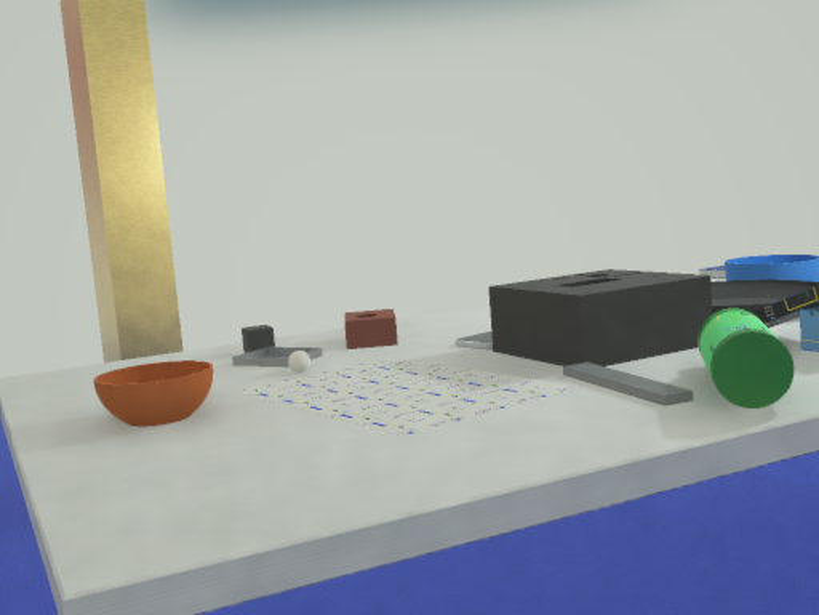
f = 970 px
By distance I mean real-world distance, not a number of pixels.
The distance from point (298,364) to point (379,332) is 173 millimetres.
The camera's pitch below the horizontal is 7°.
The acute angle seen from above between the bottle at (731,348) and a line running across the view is 78°.
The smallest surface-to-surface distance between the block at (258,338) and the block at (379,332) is 92 millimetres.
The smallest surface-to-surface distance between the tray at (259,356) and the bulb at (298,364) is 16 millimetres.
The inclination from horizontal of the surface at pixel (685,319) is 90°.
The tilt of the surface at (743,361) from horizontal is 90°.
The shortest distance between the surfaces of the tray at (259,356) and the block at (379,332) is 45 millimetres.
